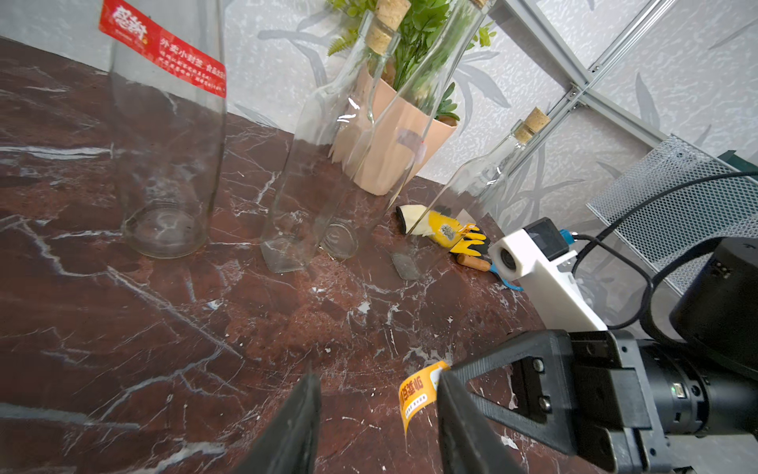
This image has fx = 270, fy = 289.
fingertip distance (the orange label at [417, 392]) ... 93 millimeters.
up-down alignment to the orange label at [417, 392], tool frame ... Down: 75 millimeters.
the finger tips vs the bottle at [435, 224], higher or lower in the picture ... Lower.
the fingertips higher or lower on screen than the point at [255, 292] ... Lower.
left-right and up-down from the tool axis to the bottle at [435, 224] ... Right: 83 millimeters and down: 69 millimeters.
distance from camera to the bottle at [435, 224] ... 378 millimeters.
